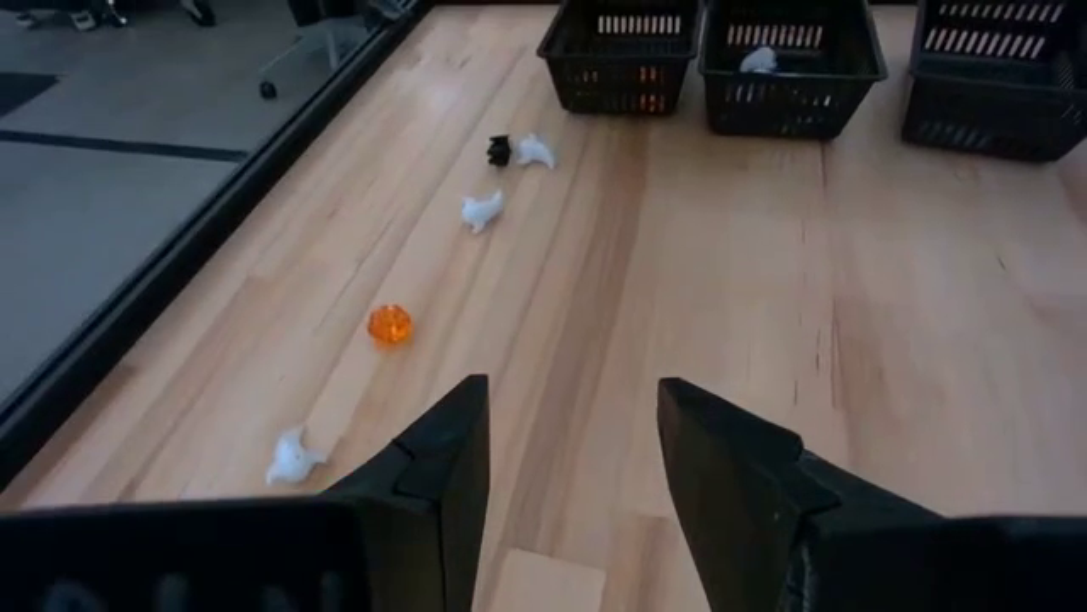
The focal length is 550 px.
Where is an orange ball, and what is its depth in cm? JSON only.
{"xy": [391, 320], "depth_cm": 30.1}
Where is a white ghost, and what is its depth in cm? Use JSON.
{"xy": [296, 459], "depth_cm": 25.5}
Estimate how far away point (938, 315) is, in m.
0.278
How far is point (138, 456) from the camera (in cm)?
27.2
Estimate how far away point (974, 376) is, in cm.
25.5
